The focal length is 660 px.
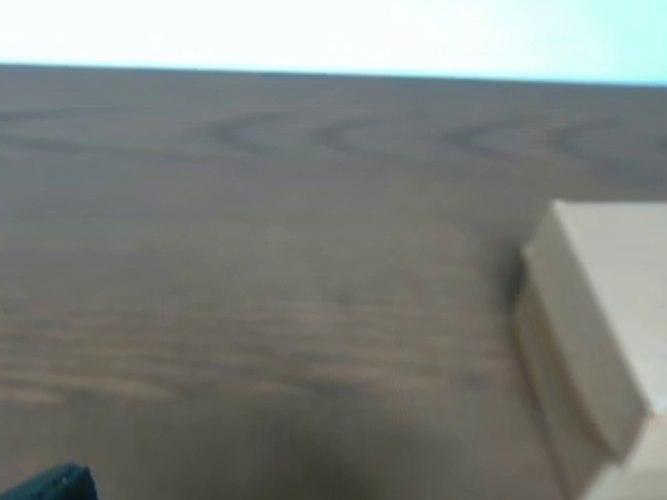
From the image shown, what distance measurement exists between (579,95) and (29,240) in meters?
0.496

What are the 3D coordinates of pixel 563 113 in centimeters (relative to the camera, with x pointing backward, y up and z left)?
(-60.0, 12.8, -21.6)

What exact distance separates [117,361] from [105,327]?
0.027 m

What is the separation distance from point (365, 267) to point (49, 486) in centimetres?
36.7

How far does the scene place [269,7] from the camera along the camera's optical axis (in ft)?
1.927

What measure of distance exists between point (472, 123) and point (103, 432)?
0.392 meters

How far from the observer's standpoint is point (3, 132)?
1.768 feet

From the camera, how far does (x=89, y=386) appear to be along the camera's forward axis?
1.231 ft

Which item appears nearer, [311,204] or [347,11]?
[311,204]

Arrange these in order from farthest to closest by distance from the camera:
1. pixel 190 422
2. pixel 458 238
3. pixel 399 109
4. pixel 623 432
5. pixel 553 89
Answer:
pixel 553 89, pixel 399 109, pixel 458 238, pixel 190 422, pixel 623 432

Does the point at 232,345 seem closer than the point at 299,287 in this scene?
Yes

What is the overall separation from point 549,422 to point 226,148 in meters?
0.325

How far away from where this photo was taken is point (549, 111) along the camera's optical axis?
0.602 meters

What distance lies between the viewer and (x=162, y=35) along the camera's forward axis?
60.3 centimetres

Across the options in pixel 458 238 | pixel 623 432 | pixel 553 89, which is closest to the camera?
pixel 623 432

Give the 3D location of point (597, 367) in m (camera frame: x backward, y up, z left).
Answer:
(-0.287, -0.054, -0.121)

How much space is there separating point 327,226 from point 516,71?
29.0 centimetres

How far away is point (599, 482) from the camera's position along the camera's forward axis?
303 millimetres

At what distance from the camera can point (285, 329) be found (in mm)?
409

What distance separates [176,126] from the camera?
1.822 feet

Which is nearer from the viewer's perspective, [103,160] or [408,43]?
[103,160]

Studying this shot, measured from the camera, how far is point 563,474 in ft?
1.120

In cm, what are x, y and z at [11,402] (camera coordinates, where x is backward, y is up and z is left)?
(-36.7, -8.2, 17.3)
